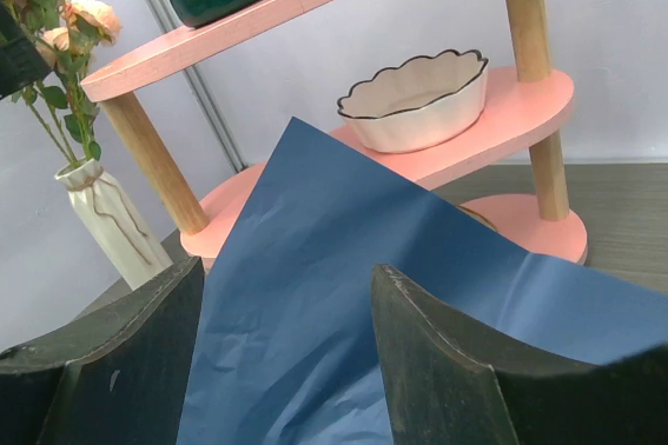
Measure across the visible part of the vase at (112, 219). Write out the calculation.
Real size: about 7.6 cm
Opposite edges: (92, 234), (134, 205)
Size in pixels = sqrt((134 - 92)^2 + (234 - 205)^2) = 51 px
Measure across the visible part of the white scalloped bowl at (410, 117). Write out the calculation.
Real size: about 11.8 cm
Opposite edges: (353, 128), (486, 78)
Size in pixels = sqrt((486 - 353)^2 + (128 - 78)^2) = 142 px
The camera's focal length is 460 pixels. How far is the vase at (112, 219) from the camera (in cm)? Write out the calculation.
Depth = focal length * real size / size in pixels = 460 * 7.6 / 51 = 68.5 cm
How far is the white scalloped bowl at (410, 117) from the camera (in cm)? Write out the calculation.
Depth = focal length * real size / size in pixels = 460 * 11.8 / 142 = 38.2 cm
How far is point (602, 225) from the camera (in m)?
0.510
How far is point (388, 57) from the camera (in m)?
0.731
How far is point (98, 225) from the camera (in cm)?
69.8
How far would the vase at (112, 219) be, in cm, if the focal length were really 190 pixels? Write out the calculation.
Depth = focal length * real size / size in pixels = 190 * 7.6 / 51 = 28.3 cm
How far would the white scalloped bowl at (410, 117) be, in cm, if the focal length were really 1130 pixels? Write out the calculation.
Depth = focal length * real size / size in pixels = 1130 * 11.8 / 142 = 93.9 cm
